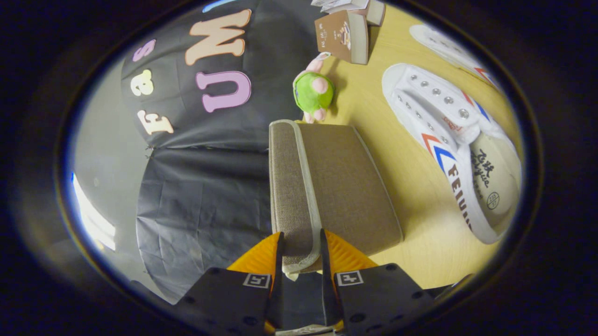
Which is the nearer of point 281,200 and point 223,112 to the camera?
point 281,200

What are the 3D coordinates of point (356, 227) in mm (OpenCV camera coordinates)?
(66, 74, 168)

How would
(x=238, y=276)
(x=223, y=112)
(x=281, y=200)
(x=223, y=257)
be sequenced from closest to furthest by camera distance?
1. (x=238, y=276)
2. (x=281, y=200)
3. (x=223, y=257)
4. (x=223, y=112)

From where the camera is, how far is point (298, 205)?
167 millimetres

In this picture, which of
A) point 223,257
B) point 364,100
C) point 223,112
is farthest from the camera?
point 223,112

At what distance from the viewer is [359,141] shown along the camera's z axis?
27.6 centimetres

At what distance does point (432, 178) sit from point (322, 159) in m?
0.16

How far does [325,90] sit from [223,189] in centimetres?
84.6

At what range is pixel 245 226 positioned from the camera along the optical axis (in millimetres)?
771

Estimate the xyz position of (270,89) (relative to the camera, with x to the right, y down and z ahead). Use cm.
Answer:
(-17.3, -53.0, 71.0)

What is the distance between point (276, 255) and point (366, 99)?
32.9 centimetres

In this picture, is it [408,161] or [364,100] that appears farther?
[364,100]

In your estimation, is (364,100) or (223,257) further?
(223,257)

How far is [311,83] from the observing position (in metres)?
0.31

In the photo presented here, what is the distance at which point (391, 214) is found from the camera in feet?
0.63

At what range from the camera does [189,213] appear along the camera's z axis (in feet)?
2.44

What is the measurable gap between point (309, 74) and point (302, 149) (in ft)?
0.90

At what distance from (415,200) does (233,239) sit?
0.86m

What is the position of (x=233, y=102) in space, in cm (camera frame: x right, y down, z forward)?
(-40.1, -48.2, 74.2)

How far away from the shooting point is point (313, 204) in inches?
6.63

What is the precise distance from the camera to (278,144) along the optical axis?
0.718 ft

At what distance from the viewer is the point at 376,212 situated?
188 millimetres

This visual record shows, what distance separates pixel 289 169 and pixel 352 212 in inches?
4.03
